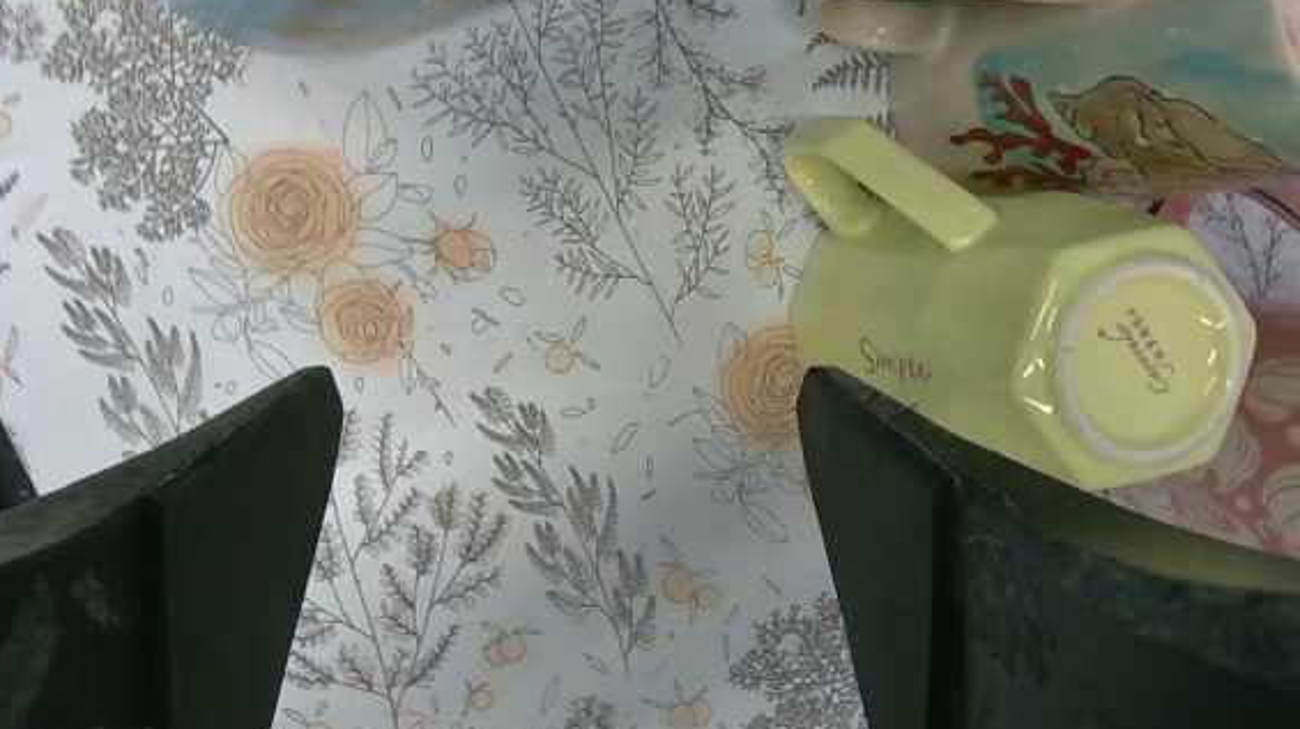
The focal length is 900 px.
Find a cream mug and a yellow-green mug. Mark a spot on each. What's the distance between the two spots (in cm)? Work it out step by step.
Cream mug: pixel (1107, 49), depth ≈ 21.1 cm
Yellow-green mug: pixel (1057, 325), depth ≈ 19.8 cm
Offset across the image ≈ 6.7 cm
Depth offset = 21.1 - 19.8 = 1.3 cm
Total distance = sqrt(offset across the image^2 + depth offset^2) = sqrt(6.7^2 + 1.3^2) = 6.8 cm
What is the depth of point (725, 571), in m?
0.309
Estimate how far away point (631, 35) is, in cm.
29.5
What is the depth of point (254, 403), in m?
0.125
